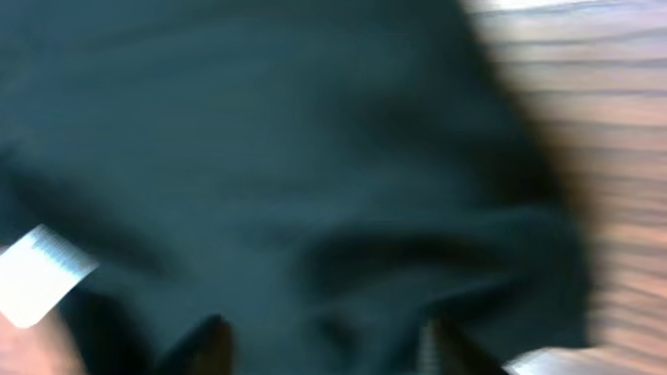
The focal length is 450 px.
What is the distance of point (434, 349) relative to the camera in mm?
87

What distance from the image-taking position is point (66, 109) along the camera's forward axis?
0.23m

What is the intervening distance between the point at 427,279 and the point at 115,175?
162 millimetres

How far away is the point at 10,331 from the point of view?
0.32 metres

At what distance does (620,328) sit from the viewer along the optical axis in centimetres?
15.6

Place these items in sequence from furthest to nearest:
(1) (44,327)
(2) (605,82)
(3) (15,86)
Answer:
(1) (44,327) > (3) (15,86) > (2) (605,82)

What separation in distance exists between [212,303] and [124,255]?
0.06 meters

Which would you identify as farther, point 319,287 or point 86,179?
point 86,179

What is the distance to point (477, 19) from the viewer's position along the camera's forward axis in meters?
0.15

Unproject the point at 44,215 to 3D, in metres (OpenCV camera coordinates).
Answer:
(-0.172, 0.017, 0.263)

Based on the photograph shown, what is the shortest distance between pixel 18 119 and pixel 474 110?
0.25 m

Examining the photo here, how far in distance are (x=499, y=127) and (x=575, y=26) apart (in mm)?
37

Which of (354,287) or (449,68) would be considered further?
(354,287)

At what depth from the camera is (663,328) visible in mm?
150

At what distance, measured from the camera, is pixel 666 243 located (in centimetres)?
14.3

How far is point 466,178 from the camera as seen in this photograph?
15.4 centimetres

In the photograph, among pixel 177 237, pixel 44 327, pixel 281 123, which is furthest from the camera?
pixel 44 327

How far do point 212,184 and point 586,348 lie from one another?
16.0 centimetres

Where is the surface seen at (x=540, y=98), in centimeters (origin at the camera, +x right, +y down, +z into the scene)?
(6.8, -2.9, 14.6)

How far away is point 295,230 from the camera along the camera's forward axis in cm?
18.7

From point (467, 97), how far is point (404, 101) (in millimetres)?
21

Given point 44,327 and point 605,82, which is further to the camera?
point 44,327

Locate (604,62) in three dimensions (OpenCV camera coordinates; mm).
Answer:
(83, -38, 137)
